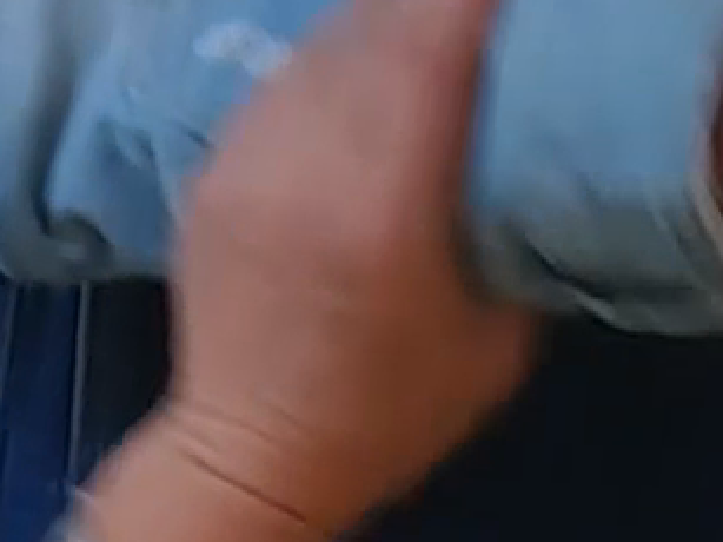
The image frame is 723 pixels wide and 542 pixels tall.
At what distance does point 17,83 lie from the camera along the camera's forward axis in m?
0.41

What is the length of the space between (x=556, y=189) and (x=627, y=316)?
0.03m

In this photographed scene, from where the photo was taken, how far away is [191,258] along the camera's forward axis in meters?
0.34

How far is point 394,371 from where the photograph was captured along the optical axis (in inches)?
12.38

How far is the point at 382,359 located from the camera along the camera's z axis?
1.027 ft

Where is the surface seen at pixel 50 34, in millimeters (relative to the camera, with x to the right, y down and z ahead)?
(-88, -67, 415)

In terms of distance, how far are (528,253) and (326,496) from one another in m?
0.07

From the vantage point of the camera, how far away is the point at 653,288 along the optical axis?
0.961ft

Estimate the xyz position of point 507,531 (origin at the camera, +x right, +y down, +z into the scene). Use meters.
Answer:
(0.059, 0.106, 0.609)

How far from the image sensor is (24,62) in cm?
41.2

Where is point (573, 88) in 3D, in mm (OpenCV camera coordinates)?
(41, -36, 286)

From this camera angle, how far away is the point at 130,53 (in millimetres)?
411

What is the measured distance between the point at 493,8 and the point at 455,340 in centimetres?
7.1

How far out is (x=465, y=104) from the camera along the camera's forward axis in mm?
300

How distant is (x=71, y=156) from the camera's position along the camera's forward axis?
0.40 m
